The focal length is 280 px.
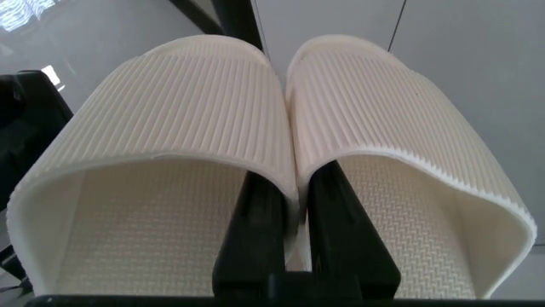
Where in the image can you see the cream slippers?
(281, 146)

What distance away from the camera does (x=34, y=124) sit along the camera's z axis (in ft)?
1.115

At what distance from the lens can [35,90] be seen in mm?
346

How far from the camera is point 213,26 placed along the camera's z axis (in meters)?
0.796

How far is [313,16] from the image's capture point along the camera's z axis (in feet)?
1.365

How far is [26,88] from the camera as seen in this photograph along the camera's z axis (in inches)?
13.40

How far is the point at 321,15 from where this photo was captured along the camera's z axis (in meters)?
0.405
